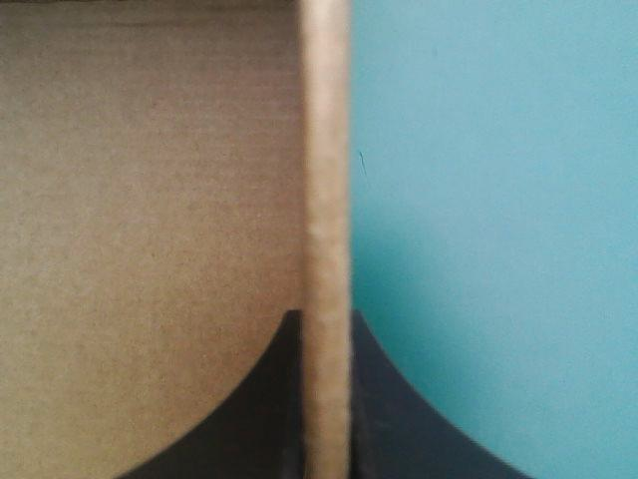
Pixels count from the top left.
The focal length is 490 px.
Query: Say which is more distant from the camera: pixel (425, 412) or pixel (501, 96).
Result: pixel (501, 96)
Query: Say which is more distant from the camera: pixel (487, 266) or pixel (71, 287).
Result: pixel (487, 266)
Query: Say which is more distant from the camera: pixel (602, 308) or pixel (229, 410).
Result: pixel (602, 308)
Query: What's the distance from my viewpoint to pixel (214, 98), in inches?
Result: 5.5
Query: Q: distance between pixel (501, 96) and pixel (425, 412), in inches?
Result: 11.7
